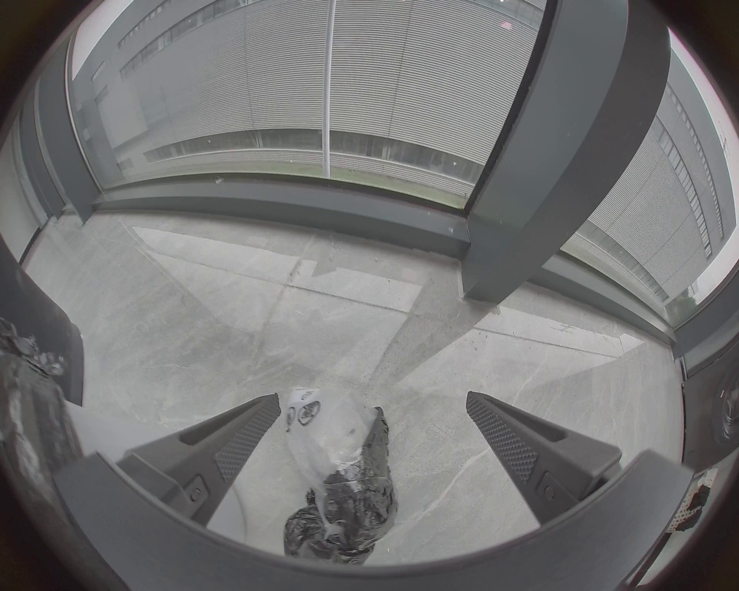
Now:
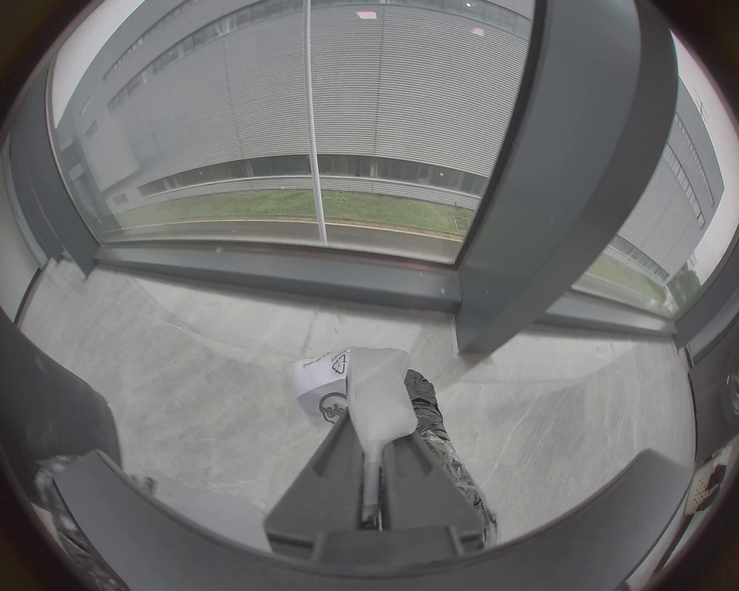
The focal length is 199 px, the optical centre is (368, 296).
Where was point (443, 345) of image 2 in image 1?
[447, 287]
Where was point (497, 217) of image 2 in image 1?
[509, 149]
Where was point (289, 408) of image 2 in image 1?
[263, 333]
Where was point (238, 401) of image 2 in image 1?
[209, 323]
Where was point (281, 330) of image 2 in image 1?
[270, 255]
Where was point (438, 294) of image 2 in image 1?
[446, 232]
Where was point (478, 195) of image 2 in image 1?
[490, 135]
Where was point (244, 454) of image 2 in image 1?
[205, 384]
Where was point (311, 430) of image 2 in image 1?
[284, 360]
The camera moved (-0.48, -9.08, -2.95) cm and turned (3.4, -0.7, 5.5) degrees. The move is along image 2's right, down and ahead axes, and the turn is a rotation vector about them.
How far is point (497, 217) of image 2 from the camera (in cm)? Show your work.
In image 1: (509, 149)
Lens distortion: too large to triangulate
Estimated depth ~ 22.6 cm
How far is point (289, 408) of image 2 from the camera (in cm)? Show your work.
In image 1: (263, 333)
Lens distortion: too large to triangulate
Estimated depth ~ 25.4 cm
